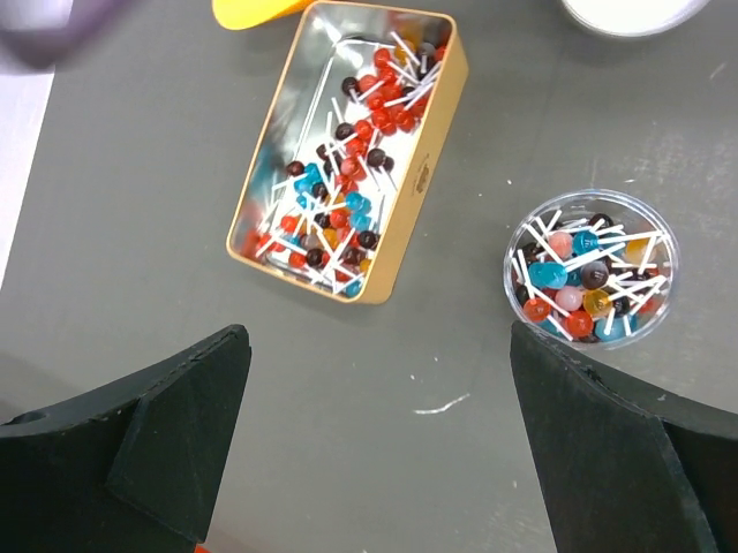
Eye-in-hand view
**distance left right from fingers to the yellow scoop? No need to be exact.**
From here, 0.10 metres left.

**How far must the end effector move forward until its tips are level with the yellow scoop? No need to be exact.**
0.28 metres more.

